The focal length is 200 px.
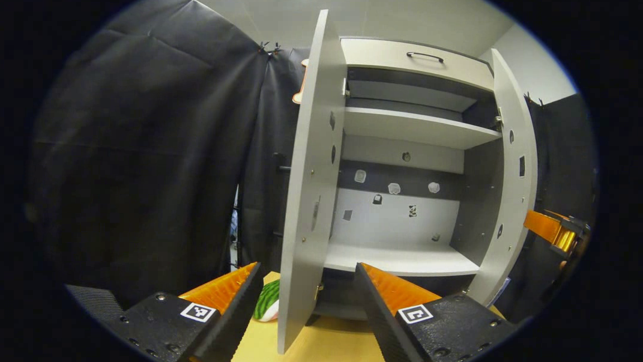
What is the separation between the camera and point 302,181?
18.9cm

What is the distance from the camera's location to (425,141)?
59.4cm

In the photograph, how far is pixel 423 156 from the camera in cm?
63.0

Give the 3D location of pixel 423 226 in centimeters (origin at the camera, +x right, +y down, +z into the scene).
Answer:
(37.7, 18.6, 61.8)

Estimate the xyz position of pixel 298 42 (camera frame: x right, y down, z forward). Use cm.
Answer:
(-14.5, -113.9, 103.6)

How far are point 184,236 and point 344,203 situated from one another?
57.1cm

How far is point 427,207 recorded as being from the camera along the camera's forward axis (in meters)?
0.618

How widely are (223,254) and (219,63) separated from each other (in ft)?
2.871

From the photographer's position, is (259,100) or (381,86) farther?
(259,100)

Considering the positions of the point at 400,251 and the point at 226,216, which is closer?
the point at 400,251

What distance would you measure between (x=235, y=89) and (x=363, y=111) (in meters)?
0.529

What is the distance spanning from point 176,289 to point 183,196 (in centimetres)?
36.9

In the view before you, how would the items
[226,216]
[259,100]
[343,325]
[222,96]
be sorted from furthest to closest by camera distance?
[259,100] > [226,216] > [222,96] > [343,325]

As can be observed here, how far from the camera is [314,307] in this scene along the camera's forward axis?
1.409ft

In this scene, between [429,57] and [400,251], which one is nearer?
[429,57]

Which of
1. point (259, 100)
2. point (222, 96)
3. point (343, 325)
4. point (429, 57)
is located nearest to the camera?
point (429, 57)

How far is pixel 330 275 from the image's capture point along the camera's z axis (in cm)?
63.9

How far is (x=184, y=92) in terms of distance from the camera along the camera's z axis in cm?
40.9

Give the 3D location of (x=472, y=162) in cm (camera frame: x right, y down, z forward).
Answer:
(52.5, -7.1, 51.3)

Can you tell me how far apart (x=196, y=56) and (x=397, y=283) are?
0.768 m

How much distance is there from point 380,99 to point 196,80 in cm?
67.0

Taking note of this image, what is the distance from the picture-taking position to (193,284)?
18.71 inches

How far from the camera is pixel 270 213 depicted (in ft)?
2.621
